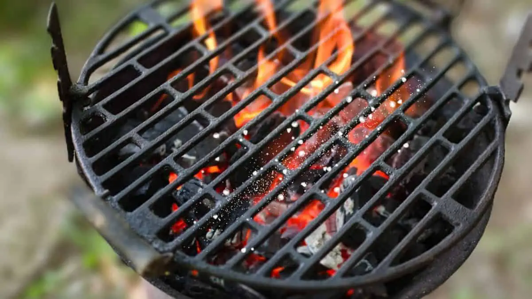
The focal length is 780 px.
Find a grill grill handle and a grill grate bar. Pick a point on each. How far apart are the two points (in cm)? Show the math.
Grill grill handle: pixel (121, 235), depth ≈ 57.2 cm
Grill grate bar: pixel (239, 132), depth ≈ 67.6 cm
Difference across the image ≈ 11.4 cm
Depth difference = 67.6 - 57.2 = 10.4 cm
Straight-line distance = sqrt(difference across the image^2 + depth difference^2) = sqrt(11.4^2 + 10.4^2) = 15.4 cm
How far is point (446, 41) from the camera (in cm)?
78.1
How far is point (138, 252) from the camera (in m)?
0.567
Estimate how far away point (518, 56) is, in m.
0.703
